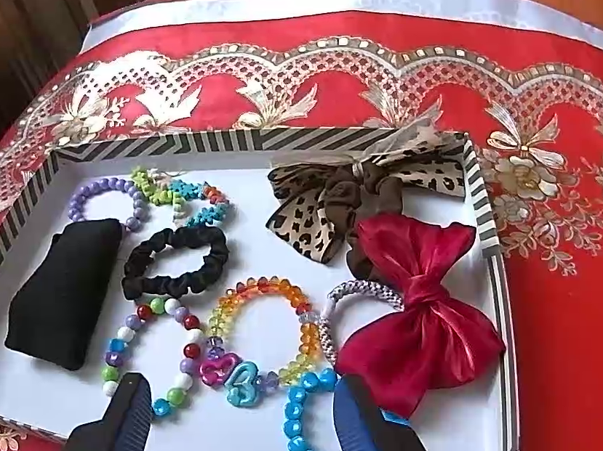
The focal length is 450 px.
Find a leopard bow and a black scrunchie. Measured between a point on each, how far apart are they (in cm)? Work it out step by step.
Leopard bow: pixel (322, 197), depth: about 28.6 cm
Black scrunchie: pixel (193, 237), depth: about 29.0 cm
Gap across the image: about 8.8 cm
Depth gap = 29.0 - 28.6 = 0.4 cm
Distance = sqrt(gap across the image^2 + depth gap^2) = sqrt(8.8^2 + 0.4^2) = 8.8 cm
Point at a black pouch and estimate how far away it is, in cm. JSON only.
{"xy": [55, 309], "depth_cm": 24.9}
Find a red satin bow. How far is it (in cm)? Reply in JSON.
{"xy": [439, 341], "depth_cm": 19.7}
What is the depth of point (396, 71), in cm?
33.6
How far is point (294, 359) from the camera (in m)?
0.232
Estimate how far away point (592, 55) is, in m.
0.283
